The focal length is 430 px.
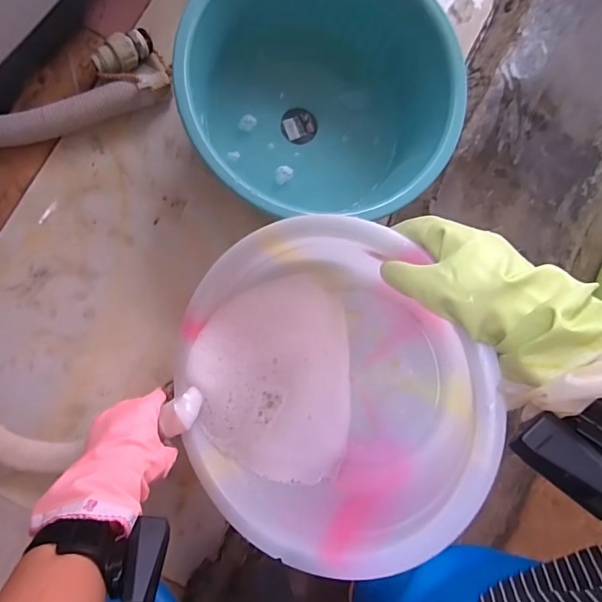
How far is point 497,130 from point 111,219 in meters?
0.563

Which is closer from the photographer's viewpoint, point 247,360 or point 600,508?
point 600,508

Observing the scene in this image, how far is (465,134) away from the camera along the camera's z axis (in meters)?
0.651

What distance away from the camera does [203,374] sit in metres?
0.502

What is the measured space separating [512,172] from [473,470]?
0.465m

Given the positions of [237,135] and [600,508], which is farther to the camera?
[237,135]

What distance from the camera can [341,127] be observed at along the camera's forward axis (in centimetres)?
62.6

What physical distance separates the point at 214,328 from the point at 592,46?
0.717m

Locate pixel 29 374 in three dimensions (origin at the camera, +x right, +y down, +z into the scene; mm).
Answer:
(-353, 96, 519)

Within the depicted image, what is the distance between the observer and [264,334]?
1.697 ft

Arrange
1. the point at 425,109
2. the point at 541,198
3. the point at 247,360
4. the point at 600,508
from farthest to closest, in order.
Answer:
the point at 541,198
the point at 425,109
the point at 247,360
the point at 600,508

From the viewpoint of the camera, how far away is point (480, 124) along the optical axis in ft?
2.143

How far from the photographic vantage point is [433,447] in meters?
0.488

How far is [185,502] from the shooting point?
0.560 meters

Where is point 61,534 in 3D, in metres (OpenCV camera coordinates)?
(-0.187, 0.182, 0.313)

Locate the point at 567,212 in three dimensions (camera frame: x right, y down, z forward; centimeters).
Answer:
(38.3, -12.8, 67.5)

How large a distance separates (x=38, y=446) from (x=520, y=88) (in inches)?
32.75

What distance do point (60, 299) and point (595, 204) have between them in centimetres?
78.0

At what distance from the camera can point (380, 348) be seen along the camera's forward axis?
521 mm

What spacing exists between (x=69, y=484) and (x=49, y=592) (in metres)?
0.086

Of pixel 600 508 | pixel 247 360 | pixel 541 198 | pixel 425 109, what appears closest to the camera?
pixel 600 508

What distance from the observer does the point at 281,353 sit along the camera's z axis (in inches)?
20.62

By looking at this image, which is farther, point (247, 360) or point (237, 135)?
point (237, 135)
